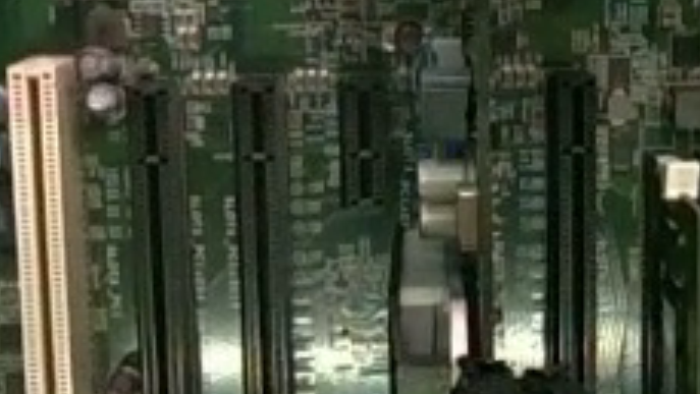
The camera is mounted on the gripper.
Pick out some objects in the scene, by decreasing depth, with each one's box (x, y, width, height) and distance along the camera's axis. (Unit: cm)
black memory slot: [544, 67, 52, 321]; 23.7 cm
black memory slot: [336, 76, 55, 132]; 23.3 cm

